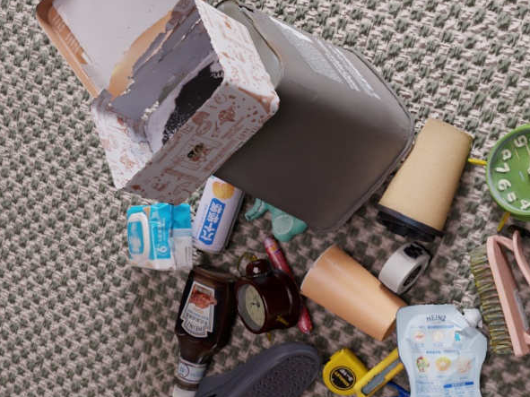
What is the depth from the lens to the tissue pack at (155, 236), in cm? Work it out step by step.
Edges: (160, 202), (160, 270)
Physical span across the view ≈ 9.3 cm
Apparent span = 270 − 202 = 68 px
Focal length ≈ 820 px
Distance from the camera = focal length × physical span / apparent span = 820 × 9.3 / 68 = 112.1 cm
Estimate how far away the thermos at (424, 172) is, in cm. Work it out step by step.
Edges: (443, 121), (404, 237)
Physical span across the view ≈ 14.7 cm
Apparent span = √((443 − 404)² + (237 − 121)²) = 122 px
Distance from the camera = focal length × physical span / apparent span = 820 × 14.7 / 122 = 98.8 cm
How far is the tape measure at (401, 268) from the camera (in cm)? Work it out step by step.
Edges: (422, 244), (388, 288)
Physical span across the view ≈ 6.9 cm
Apparent span = √((422 − 388)² + (288 − 244)²) = 56 px
Distance from the camera = focal length × physical span / apparent span = 820 × 6.9 / 56 = 101.0 cm
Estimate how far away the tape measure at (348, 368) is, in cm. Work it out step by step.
Edges: (353, 352), (330, 391)
Physical span across the view ≈ 5.9 cm
Apparent span = √((353 − 330)² + (391 − 352)²) = 45 px
Distance from the camera = focal length × physical span / apparent span = 820 × 5.9 / 45 = 107.5 cm
